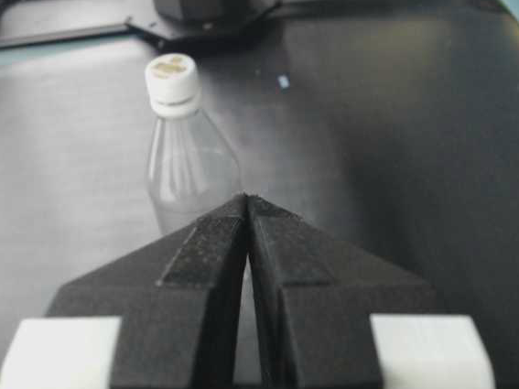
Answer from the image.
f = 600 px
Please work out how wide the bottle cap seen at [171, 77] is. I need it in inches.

1.2 inches

